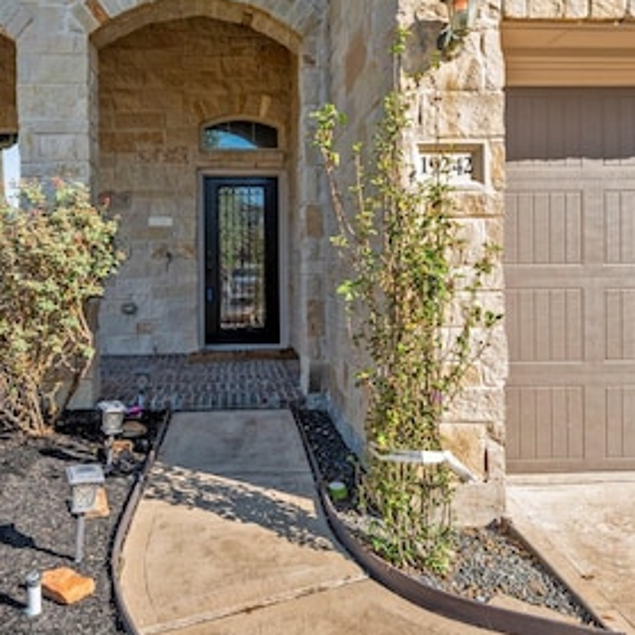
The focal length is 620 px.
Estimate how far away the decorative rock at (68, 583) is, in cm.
237.3
